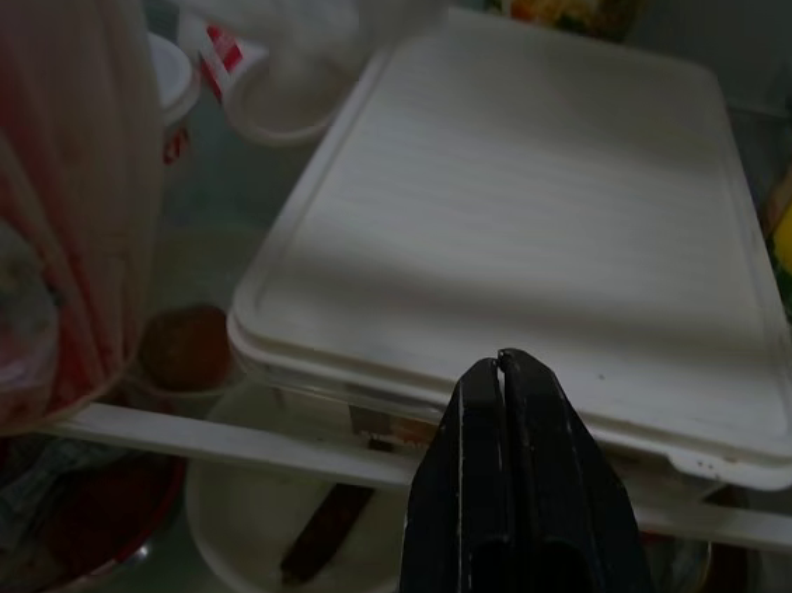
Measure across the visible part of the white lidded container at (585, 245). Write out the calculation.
Actual size ≈ 18.3 cm
Endpoints: (302, 177), (776, 291)
Size in pixels = √((776 − 302)² + (291 − 177)²) = 488 px
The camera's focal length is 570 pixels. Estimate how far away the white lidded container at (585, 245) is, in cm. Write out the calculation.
Distance = focal length × actual size ÷ size in pixels = 570 × 18.3 ÷ 488 = 21.4 cm
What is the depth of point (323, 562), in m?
0.377
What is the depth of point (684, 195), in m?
0.240
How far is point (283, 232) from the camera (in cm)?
19.8
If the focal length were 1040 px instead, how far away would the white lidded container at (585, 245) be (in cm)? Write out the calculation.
Distance = focal length × actual size ÷ size in pixels = 1040 × 18.3 ÷ 488 = 39.0 cm
